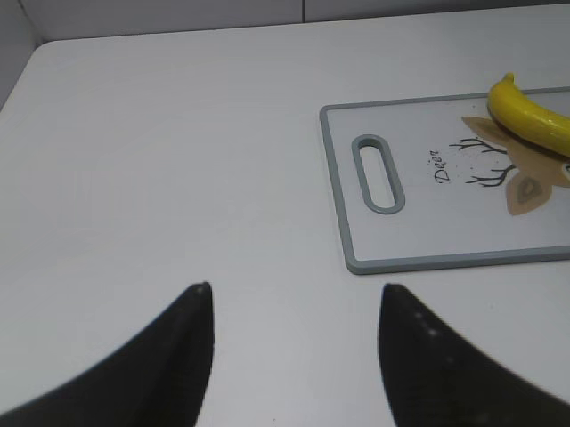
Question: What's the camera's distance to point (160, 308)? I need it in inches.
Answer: Estimated at 14.4 inches.

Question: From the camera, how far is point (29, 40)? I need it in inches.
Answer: It's roughly 24.5 inches from the lens.

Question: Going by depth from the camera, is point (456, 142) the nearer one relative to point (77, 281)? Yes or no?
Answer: No

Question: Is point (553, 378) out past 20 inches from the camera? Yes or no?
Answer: No

